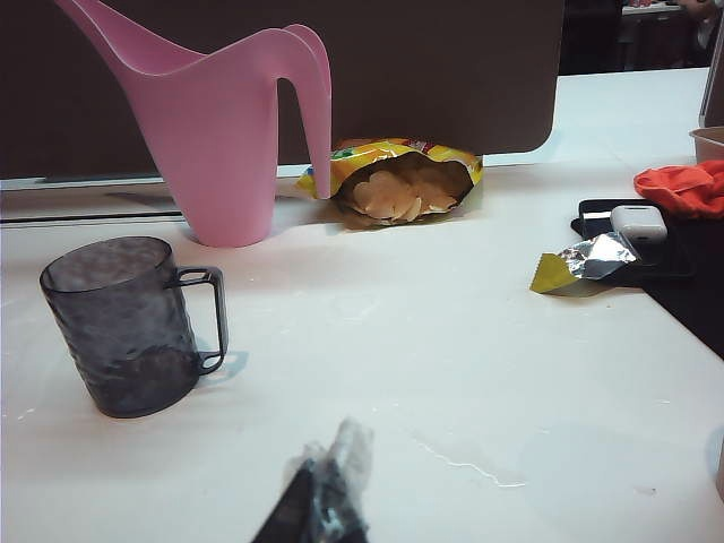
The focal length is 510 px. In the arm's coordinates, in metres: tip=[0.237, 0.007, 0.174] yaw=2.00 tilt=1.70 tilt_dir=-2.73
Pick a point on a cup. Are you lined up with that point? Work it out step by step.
Cup: pixel (119, 327)
Where the gripper would land if lowered straight down: below the picture
Error right in the picture ≈ -0.148 m
Error up in the picture ≈ 0.192 m
Picture right, in the arm's axes = (cos(yaw), sin(yaw)) = (cos(2.00), sin(2.00)) = (-0.416, 0.909)
Picture up, in the arm's axes = (-sin(yaw), cos(yaw)) = (-0.909, -0.416)
Move = error right * picture right + error up * picture up = -0.148 * (-0.416, 0.909) + 0.192 * (-0.909, -0.416) = (-0.113, -0.214) m
New position = tip + move = (0.237, 0.007) + (-0.113, -0.214) = (0.124, -0.207) m
Length of the move = sqrt((-0.113)^2 + (-0.214)^2) = 0.242 m
Lined up (within 0.02 m)? 0.242 >= 0.02, so no
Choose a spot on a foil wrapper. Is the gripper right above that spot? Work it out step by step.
Foil wrapper: pixel (578, 265)
Where the gripper would land if lowered straight down: below the picture
Error right in the picture ≈ 0.169 m
Error up in the picture ≈ 0.323 m
Picture right, in the arm's axes = (cos(yaw), sin(yaw)) = (cos(2.00), sin(2.00)) = (-0.416, 0.909)
Picture up, in the arm's axes = (-sin(yaw), cos(yaw)) = (-0.909, -0.416)
Move = error right * picture right + error up * picture up = 0.169 * (-0.416, 0.909) + 0.323 * (-0.909, -0.416) = (-0.364, 0.019) m
New position = tip + move = (0.237, 0.007) + (-0.364, 0.019) = (-0.127, 0.026) m
Length of the move = sqrt((-0.364)^2 + 0.019^2) = 0.364 m
Lined up (within 0.02 m)? 0.364 >= 0.02, so no
